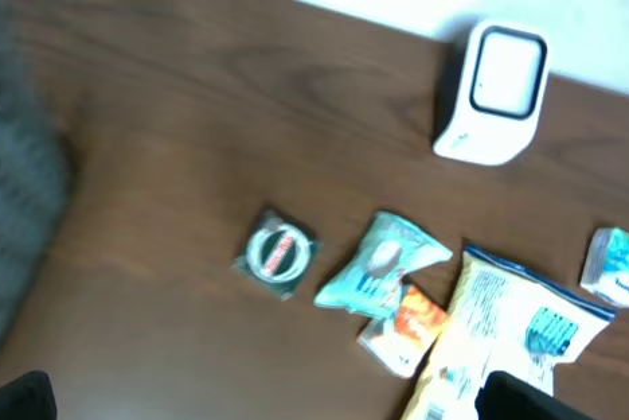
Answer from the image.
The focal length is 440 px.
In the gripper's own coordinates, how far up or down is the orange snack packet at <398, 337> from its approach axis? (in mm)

down by 183

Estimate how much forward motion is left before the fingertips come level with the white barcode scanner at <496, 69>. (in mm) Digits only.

384

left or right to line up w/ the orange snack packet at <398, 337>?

right

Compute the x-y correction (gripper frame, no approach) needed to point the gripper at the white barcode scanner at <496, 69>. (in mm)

right by 228, up by 38

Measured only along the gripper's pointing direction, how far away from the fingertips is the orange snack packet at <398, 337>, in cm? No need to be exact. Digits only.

25

